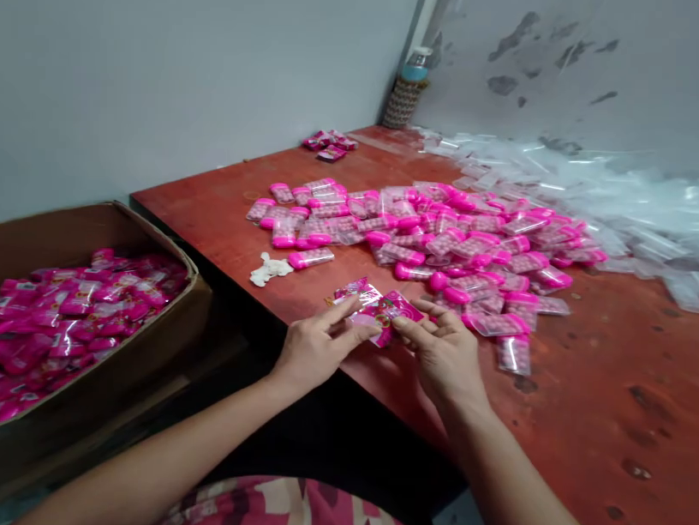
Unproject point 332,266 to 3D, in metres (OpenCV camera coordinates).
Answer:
(-0.029, 0.008, 0.433)

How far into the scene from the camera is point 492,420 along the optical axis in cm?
23.1

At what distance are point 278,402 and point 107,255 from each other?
1.807 feet

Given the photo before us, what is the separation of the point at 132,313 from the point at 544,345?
2.114 ft

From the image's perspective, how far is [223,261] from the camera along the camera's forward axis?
40.8 cm

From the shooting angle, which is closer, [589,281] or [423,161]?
[589,281]

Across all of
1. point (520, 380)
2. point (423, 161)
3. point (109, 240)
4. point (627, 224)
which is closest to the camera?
point (520, 380)

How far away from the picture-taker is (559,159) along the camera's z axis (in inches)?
29.45

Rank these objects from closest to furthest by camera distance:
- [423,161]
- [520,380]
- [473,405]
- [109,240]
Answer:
[473,405]
[520,380]
[109,240]
[423,161]

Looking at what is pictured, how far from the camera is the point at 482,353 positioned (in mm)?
370

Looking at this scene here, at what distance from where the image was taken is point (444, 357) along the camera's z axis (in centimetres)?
25.6

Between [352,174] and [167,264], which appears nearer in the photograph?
[167,264]

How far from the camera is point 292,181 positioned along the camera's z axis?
0.598 metres

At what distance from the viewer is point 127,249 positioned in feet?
1.717

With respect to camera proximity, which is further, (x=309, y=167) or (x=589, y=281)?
(x=309, y=167)

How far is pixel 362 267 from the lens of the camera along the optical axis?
1.451 ft

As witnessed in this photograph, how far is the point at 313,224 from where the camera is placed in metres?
0.470

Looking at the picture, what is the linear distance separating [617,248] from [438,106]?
0.704m

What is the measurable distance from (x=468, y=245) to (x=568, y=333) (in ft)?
0.719

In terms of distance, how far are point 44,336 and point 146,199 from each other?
13.85 inches

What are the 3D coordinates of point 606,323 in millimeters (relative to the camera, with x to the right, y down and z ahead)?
(390, 123, 453)

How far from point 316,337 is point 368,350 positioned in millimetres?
122

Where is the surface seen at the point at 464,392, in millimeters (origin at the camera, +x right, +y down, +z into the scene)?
(96, 148, 239)
